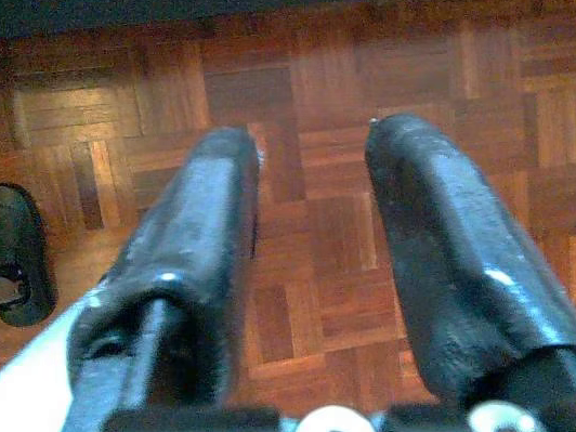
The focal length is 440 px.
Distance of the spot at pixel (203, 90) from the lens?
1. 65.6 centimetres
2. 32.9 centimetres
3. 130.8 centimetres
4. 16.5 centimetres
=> 1. 65.6 centimetres
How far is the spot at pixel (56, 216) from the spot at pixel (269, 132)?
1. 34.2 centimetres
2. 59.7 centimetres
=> 1. 34.2 centimetres
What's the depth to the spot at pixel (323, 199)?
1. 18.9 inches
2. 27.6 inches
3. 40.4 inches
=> 2. 27.6 inches
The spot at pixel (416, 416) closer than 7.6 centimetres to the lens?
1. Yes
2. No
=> 1. Yes
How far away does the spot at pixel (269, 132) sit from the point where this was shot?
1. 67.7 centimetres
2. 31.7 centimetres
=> 1. 67.7 centimetres
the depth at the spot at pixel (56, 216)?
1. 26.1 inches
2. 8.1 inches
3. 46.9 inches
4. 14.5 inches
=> 1. 26.1 inches
